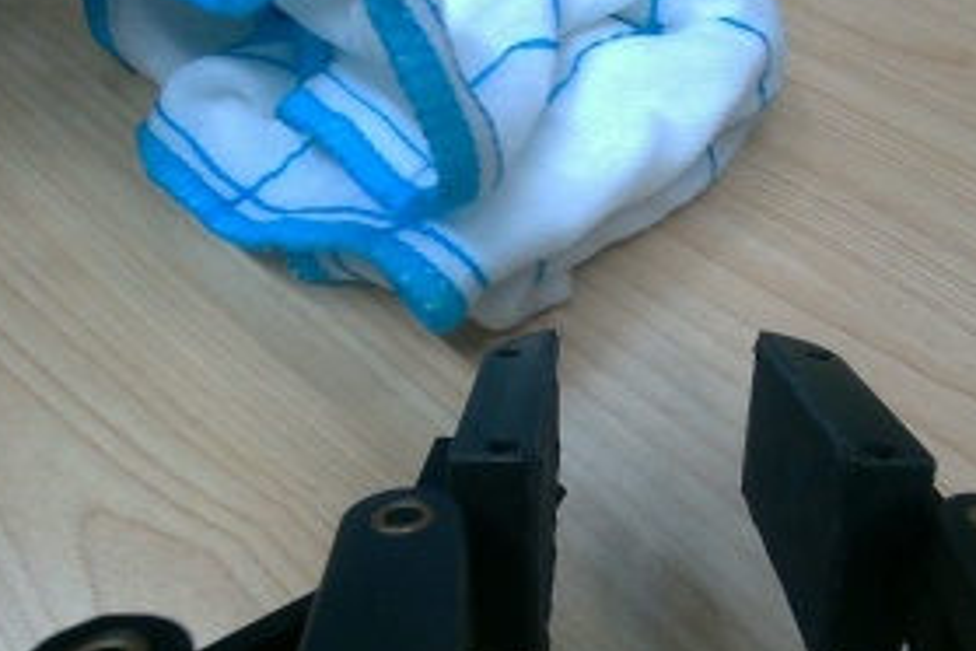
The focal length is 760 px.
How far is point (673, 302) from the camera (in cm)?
15.6
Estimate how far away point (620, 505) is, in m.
0.13
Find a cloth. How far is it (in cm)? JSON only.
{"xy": [449, 110], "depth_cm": 10.1}
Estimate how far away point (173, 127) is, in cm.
15.1
